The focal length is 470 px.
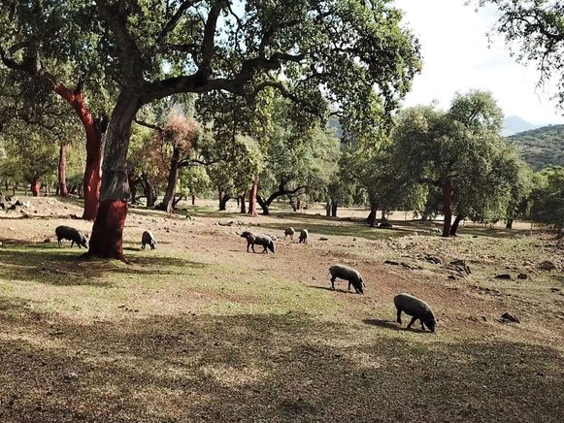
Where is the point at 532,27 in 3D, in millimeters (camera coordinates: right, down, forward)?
(6750, -4958, 12411)

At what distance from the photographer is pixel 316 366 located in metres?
8.77

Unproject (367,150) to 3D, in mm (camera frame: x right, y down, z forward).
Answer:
(3425, -2426, 18767)

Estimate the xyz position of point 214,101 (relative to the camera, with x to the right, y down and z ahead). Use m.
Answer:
(-2.99, -4.88, 21.14)

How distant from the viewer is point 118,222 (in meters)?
16.2

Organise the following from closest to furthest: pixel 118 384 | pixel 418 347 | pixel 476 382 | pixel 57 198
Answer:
pixel 118 384
pixel 476 382
pixel 418 347
pixel 57 198

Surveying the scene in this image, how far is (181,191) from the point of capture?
6139 centimetres

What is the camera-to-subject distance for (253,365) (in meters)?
8.45

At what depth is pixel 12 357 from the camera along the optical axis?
7.54 m

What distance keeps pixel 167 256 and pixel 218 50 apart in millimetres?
8865

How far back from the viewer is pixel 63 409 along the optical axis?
6.11m

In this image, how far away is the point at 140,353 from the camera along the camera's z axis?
27.5 ft

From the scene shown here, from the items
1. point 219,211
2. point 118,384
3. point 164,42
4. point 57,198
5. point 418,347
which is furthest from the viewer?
point 219,211

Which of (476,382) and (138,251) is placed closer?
(476,382)

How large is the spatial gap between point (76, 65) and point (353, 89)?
485 inches

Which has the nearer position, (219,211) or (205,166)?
(205,166)

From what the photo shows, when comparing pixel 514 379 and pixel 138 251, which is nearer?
pixel 514 379

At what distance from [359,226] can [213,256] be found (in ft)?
106

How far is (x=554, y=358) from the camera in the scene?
10937 millimetres

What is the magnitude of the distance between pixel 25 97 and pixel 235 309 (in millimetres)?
14565

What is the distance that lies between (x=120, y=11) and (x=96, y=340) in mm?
11976

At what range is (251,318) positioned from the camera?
1148 centimetres

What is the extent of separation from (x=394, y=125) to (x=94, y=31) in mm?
11235
